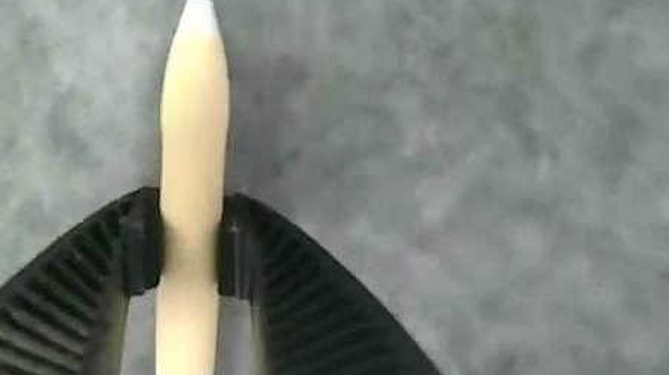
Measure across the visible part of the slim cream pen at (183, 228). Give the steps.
Physical span: about 1.0 cm
Opposite edges: (161, 228), (219, 230)
Apparent span = sqrt((219 - 161)^2 + (230 - 228)^2) = 58 px
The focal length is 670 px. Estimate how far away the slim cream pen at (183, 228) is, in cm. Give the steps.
Distance from the camera = focal length * physical span / apparent span = 670 * 1.0 / 58 = 11.6 cm
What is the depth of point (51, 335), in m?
0.091
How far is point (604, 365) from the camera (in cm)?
13.5
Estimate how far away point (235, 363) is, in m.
0.130
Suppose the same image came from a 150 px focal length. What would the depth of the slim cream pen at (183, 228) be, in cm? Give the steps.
Distance from the camera = focal length * physical span / apparent span = 150 * 1.0 / 58 = 2.6 cm
